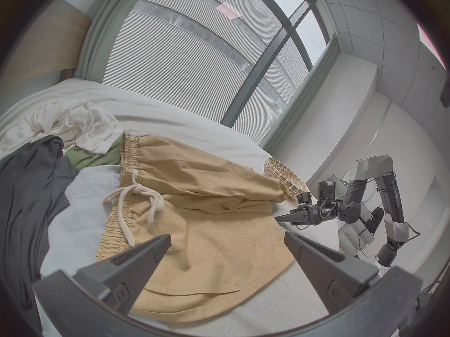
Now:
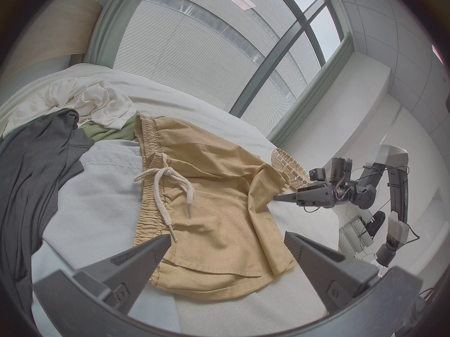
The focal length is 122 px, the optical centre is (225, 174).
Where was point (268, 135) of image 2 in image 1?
[260, 143]
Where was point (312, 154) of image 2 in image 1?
[305, 157]
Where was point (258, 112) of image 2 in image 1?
[250, 120]
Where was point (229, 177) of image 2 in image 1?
[215, 195]
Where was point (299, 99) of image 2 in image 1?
[289, 104]
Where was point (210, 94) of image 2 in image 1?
[200, 105]
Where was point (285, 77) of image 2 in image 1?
[274, 83]
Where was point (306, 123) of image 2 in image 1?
[298, 128]
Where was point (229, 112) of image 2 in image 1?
[221, 122]
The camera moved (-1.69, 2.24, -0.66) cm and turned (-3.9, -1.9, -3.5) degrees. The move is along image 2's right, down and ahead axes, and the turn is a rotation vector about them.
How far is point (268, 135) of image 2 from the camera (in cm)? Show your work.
In image 1: (260, 143)
Lens distortion: small
Without the rotation = (260, 143) rotated by (3.9, 1.9, 3.5) degrees = (267, 136)
Parallax in x = 267 - 268 = -1 px, too small to triangulate
Depth: about 182.6 cm
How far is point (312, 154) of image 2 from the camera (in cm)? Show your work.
In image 1: (305, 157)
Lens distortion: too large to triangulate
Depth: about 168.2 cm
